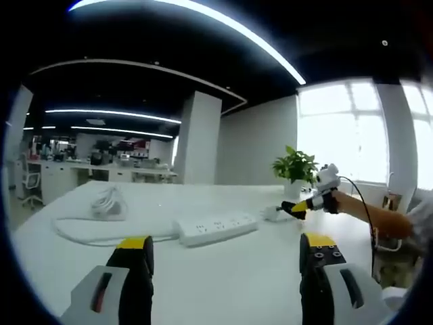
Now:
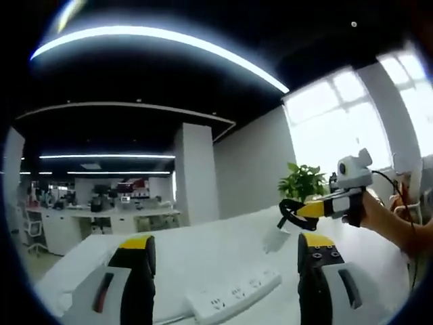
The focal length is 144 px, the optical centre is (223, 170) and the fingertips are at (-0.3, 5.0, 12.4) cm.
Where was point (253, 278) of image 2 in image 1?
[234, 219]
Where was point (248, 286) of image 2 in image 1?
[228, 222]
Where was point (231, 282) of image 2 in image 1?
[215, 217]
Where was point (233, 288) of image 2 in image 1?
[215, 221]
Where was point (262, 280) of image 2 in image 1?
[241, 222]
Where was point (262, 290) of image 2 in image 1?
[240, 228]
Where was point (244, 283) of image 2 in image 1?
[226, 220]
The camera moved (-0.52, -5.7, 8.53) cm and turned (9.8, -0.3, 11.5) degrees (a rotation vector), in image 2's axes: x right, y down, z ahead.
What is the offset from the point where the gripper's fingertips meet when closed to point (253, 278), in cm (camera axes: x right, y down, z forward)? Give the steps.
In image 1: (234, 219)
Lens distortion: too large to triangulate
Depth ≈ 23.4 cm
Right of the camera ≈ 6.3 cm
Down from the camera ≈ 22.5 cm
From the fingertips = (right, down, depth) - fingertips = (6.3, 22.5, 23.4) - (-0.3, 5.0, 12.4) = (6.6, 17.5, 11.0) cm
Is that point where the fingertips would close? no
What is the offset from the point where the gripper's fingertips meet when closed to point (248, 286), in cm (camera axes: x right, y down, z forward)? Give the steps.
In image 1: (228, 222)
Lens distortion: too large to triangulate
Depth ≈ 21.0 cm
Right of the camera ≈ 5.0 cm
Down from the camera ≈ 22.6 cm
From the fingertips = (right, down, depth) - fingertips = (5.0, 22.6, 21.0) - (-0.3, 5.0, 12.4) = (5.3, 17.6, 8.6) cm
Is that point where the fingertips would close? no
